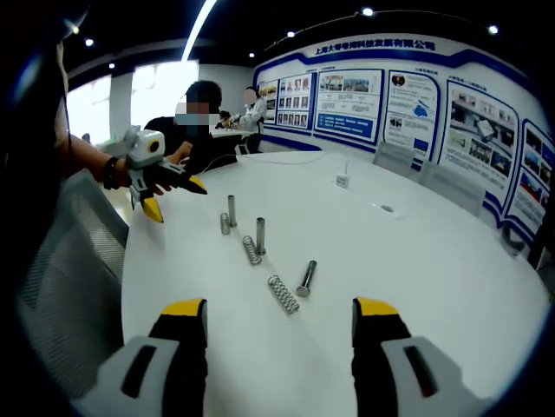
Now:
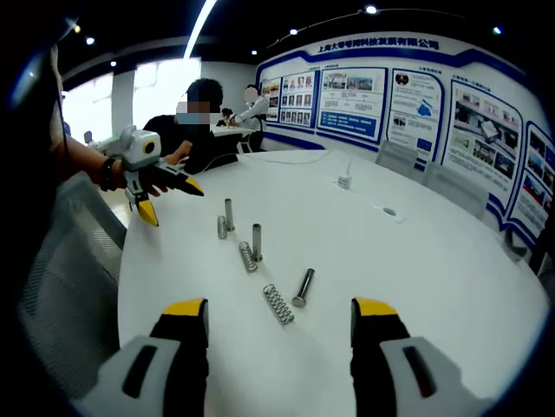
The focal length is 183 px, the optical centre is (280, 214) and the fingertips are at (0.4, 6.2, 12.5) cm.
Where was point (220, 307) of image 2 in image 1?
[222, 303]
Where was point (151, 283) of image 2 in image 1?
[154, 278]
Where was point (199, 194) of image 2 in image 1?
[202, 192]
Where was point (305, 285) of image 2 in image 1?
[308, 276]
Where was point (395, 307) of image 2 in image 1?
[396, 307]
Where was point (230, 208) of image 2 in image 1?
[233, 205]
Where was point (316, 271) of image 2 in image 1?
[318, 263]
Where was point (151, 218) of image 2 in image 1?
[155, 214]
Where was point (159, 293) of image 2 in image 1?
[163, 288]
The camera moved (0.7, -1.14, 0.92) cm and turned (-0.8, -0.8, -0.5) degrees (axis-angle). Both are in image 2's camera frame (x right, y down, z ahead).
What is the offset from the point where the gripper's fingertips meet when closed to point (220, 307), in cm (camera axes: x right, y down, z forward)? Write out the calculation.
Match in image 1: (222, 303)
Lens distortion: too large to triangulate
Depth: about 18.5 cm
Right of the camera: about -6.9 cm
Down from the camera: about 10.9 cm
Offset = (right, down, depth) - fingertips = (-6.9, 10.9, 18.5) - (0.4, 6.2, 12.5) = (-7.3, 4.7, 6.0) cm
Between the fingers? no
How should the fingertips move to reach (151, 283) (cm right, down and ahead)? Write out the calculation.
Match in image 1: (154, 278)
Lens distortion: too large to triangulate
Depth: about 19.3 cm
Right of the camera: about -17.7 cm
Down from the camera: about 9.5 cm
Offset = (right, down, depth) - fingertips = (-17.7, 9.5, 19.3) - (0.4, 6.2, 12.5) = (-18.1, 3.3, 6.8) cm
Between the fingers? no
